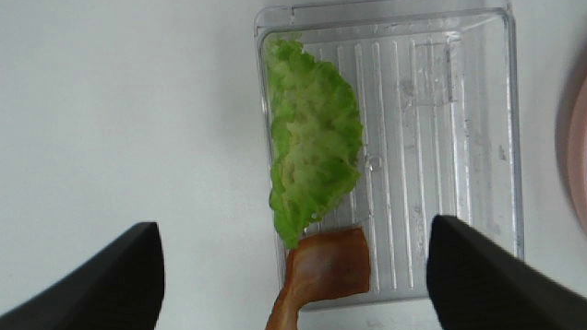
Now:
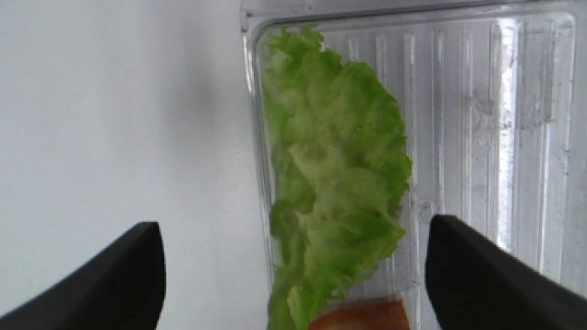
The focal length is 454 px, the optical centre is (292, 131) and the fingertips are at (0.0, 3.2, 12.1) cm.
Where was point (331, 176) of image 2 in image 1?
[310, 134]
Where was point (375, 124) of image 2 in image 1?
[337, 102]
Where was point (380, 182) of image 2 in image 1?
[343, 140]
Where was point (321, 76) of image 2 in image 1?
[302, 69]
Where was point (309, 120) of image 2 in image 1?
[295, 96]
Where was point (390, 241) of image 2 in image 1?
[351, 181]
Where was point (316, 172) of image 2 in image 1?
[300, 131]
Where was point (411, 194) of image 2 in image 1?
[364, 150]
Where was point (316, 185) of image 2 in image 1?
[300, 140]
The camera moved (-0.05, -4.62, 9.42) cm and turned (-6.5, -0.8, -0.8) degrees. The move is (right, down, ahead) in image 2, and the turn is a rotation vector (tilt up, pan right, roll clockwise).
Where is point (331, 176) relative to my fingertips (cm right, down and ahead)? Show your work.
In image 1: (310, 134)
Lens distortion: small
Corrected for the turn = (310, 134) rotated by (6.5, 0.8, 0.8) degrees = (317, 83)
Parallax in y = 83 − 176 = -93 px
Pixels from centre = 83 − 131 = -48 px
Depth = (focal length × move down − pixels from centre × move ahead) ÷ parallax = (454 × (-4.62) − (-48) × 9.42) ÷ (-93) = (-2097.48 − (-452.16)) ÷ (-93) = -1645.32 ÷ (-93) = 17.7 cm
Right of the camera = (x − centre x) × depth ÷ focal length = (331 − 292) × 17.7 ÷ 454 = 1.5 cm
Down from the camera = (y − centre y) × depth ÷ focal length = (176 − 131) × 17.7 ÷ 454 = 1.8 cm
From the fingertips = (right, down, depth) − fingertips = (1.5, 1.8, 17.7) − (0.0, 3.2, 12.1) = (1.5, -1.4, 5.6) cm
Between the fingers? no
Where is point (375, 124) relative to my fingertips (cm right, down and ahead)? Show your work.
In image 1: (337, 102)
Lens distortion: small
Corrected for the turn = (337, 102) rotated by (6.5, 0.8, 0.8) degrees = (345, 50)
Parallax in y = 50 − 124 = -74 px
Pixels from centre = 50 − 131 = -81 px
Depth = (focal length × move down − pixels from centre × move ahead) ÷ parallax = (454 × (-4.62) − (-81) × 9.42) ÷ (-74) = (-2097.48 − (-763.02)) ÷ (-74) = -1334.46 ÷ (-74) = 18.0 cm
Right of the camera = (x − centre x) × depth ÷ focal length = (375 − 292) × 18.0 ÷ 454 = 3.3 cm
Down from the camera = (y − centre y) × depth ÷ focal length = (124 − 131) × 18.0 ÷ 454 = -0.3 cm
From the fingertips = (right, down, depth) − fingertips = (3.3, -0.3, 18.0) − (0.0, 3.2, 12.1) = (3.3, -3.5, 5.9) cm
Between the fingers? no
